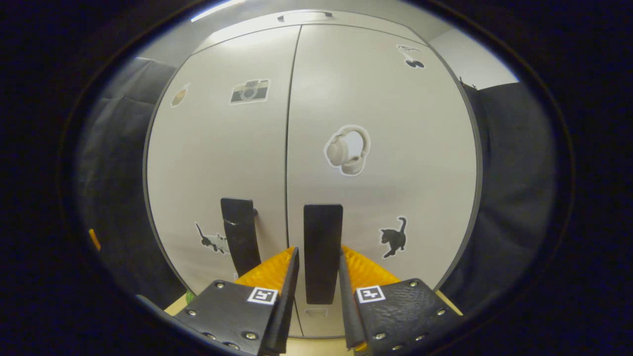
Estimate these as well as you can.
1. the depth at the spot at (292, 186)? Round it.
approximately 14 centimetres
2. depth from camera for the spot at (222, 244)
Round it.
approximately 14 centimetres
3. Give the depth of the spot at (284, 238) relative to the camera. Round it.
approximately 14 centimetres
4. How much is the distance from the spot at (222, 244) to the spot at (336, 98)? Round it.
approximately 21 centimetres
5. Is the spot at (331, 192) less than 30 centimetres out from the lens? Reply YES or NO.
YES
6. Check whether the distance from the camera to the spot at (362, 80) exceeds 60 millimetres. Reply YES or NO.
YES
